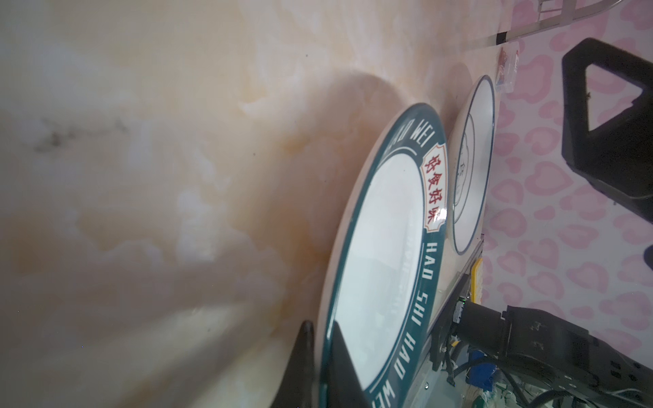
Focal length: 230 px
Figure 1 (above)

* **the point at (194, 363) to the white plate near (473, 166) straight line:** 392 mm
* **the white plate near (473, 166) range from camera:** 339 mm
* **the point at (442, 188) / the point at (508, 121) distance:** 522 mm
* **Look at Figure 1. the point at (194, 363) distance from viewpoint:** 80 mm
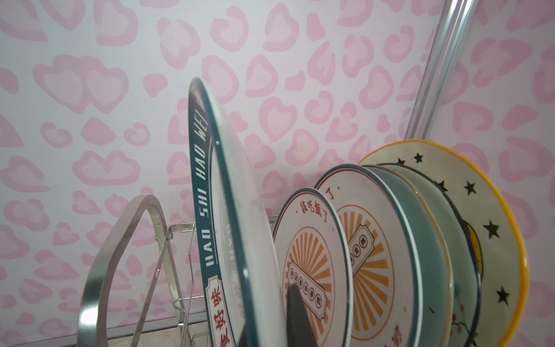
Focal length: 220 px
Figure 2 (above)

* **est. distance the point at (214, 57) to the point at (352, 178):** 281 mm
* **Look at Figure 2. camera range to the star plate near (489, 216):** 171 mm
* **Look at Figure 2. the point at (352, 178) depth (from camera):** 233 mm
